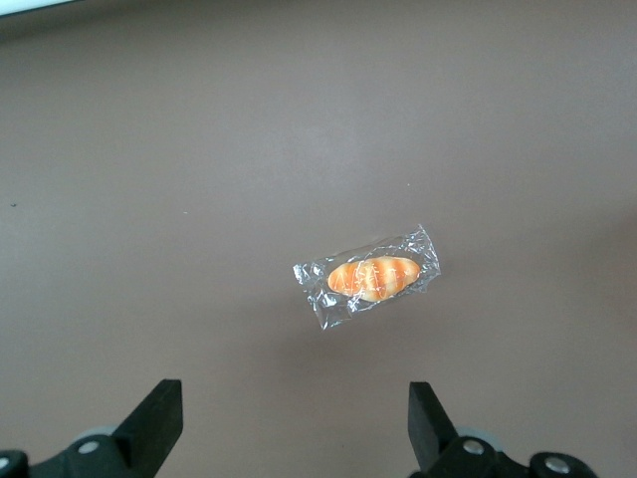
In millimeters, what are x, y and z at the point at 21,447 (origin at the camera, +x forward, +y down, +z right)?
(631, 332, -490)

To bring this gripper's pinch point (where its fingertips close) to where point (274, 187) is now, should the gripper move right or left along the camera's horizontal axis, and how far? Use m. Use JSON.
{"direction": "left", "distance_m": 0.057}

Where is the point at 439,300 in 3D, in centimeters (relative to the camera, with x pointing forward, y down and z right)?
(58.3, 8.5, 17.8)

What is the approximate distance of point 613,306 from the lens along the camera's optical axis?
0.579 meters

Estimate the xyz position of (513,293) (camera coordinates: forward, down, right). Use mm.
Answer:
(579, 74, 289)

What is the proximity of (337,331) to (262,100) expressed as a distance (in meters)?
0.359

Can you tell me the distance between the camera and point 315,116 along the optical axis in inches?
21.72

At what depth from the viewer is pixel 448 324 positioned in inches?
23.10

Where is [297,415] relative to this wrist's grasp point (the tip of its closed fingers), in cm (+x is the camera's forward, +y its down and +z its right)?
(44.7, 22.0, -2.6)

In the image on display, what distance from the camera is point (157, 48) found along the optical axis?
0.545 meters

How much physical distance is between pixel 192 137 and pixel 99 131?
13.8 cm

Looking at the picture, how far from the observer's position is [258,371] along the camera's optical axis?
60.3 cm

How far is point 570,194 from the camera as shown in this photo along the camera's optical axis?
1.831 feet

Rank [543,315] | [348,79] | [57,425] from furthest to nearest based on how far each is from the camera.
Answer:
[57,425] → [543,315] → [348,79]

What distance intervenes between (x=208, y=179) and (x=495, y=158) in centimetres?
41.7

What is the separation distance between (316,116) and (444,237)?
0.258m

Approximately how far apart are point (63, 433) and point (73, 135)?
47.6 centimetres

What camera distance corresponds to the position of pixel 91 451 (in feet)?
0.322

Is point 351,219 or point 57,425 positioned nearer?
point 351,219

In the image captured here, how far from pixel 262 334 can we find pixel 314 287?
110 millimetres

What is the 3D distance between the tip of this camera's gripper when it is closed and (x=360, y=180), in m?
0.430

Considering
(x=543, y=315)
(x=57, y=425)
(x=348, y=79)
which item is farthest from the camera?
(x=57, y=425)

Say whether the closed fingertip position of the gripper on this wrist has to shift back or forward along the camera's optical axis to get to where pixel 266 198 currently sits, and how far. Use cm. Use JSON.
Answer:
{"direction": "forward", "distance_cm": 40.6}

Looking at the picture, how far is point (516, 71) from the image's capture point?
21.17 inches

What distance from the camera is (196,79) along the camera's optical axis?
1.801 feet

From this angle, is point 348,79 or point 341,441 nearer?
point 348,79
